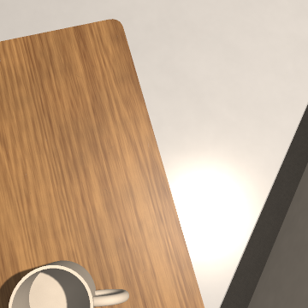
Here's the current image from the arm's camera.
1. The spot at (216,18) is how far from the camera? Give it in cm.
It's roughly 56.4 cm from the lens.
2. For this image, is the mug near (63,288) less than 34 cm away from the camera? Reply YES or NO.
NO
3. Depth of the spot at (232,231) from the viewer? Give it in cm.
Roughly 50.3 cm from the viewpoint.
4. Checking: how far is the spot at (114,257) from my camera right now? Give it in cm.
That's 47.9 cm.
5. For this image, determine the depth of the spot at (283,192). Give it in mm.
Roughly 1412 mm from the viewpoint.
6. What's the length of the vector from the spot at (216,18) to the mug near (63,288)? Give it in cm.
41.1 cm
